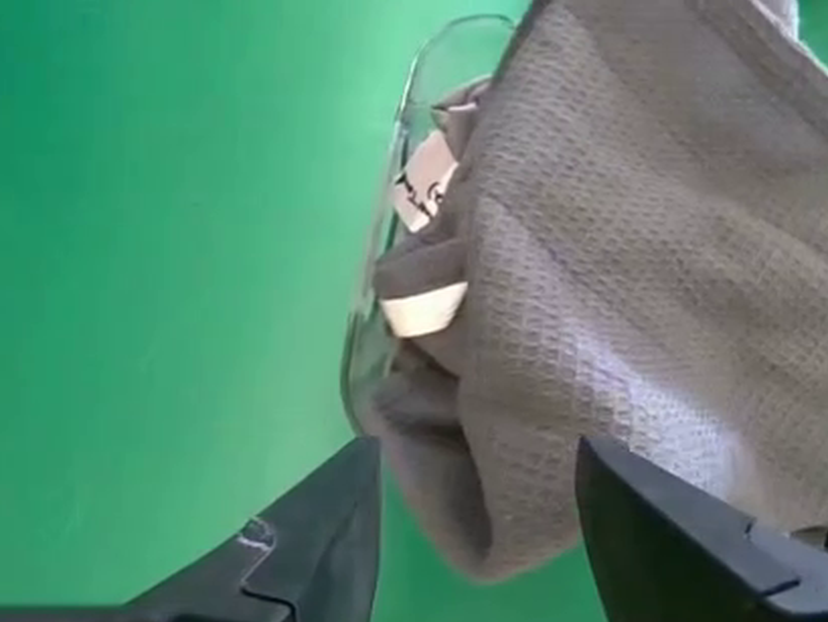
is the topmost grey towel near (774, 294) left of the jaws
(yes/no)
No.
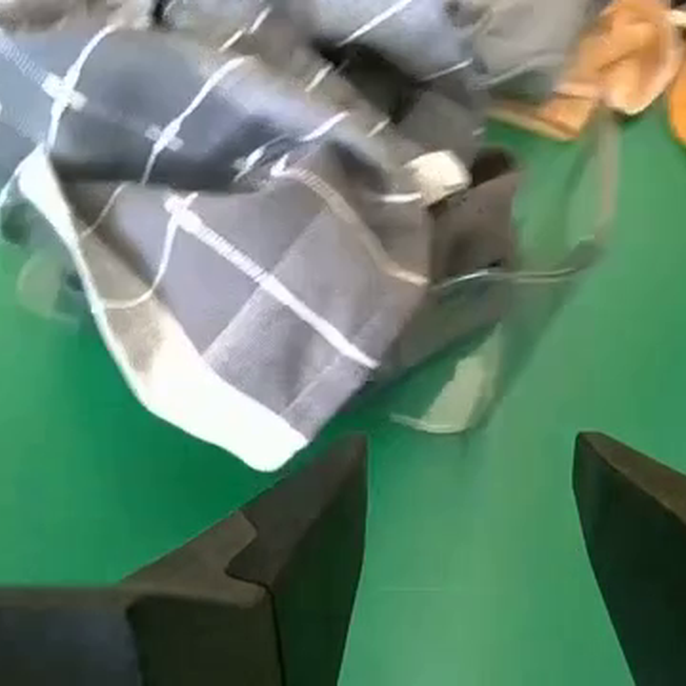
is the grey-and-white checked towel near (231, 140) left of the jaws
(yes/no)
Yes.
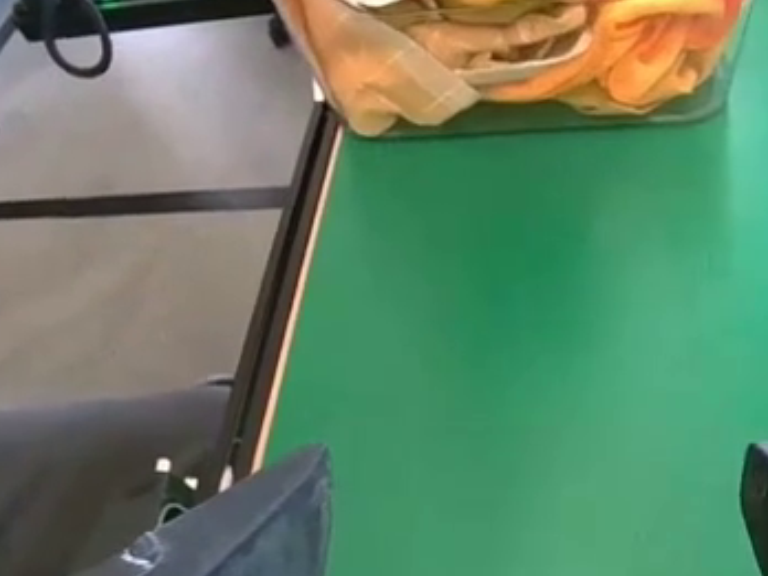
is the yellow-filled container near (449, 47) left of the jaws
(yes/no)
Yes.
